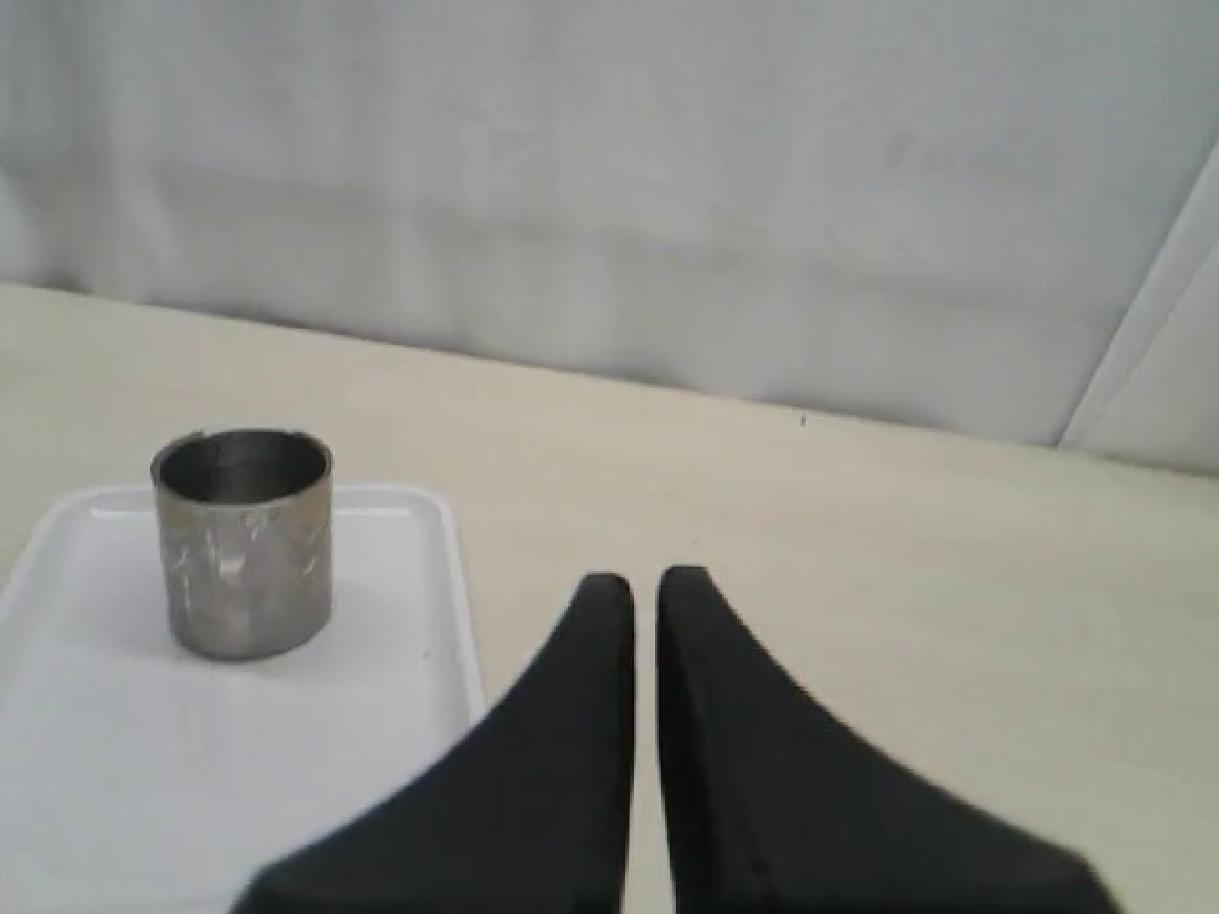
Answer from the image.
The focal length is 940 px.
Measured end to end, the cup is approximately 104 millimetres.
The z-distance from the camera to the cup is 387 millimetres.
